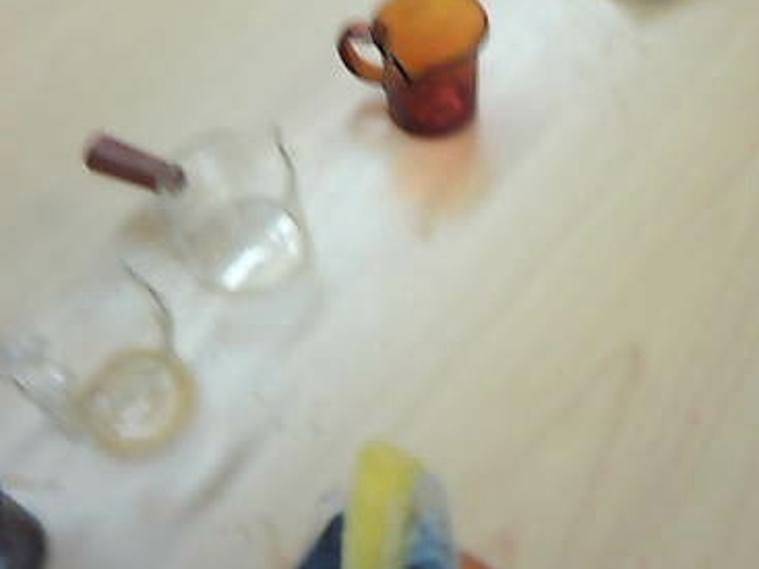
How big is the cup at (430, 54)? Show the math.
Real span ≈ 7.0 cm
Endpoints: (384, 2), (474, 104)
Apparent span = √((474 - 384)² + (104 - 2)²) = 136 px
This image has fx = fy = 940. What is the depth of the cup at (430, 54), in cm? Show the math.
Distance = focal length · real span / apparent span = 940 · 7.0 / 136 = 48.4 cm
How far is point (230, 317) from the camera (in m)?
0.439
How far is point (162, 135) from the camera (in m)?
0.500
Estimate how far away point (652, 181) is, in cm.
48.4
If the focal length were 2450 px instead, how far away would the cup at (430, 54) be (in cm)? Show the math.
Distance = focal length · real span / apparent span = 2450 · 7.0 / 136 = 126.1 cm
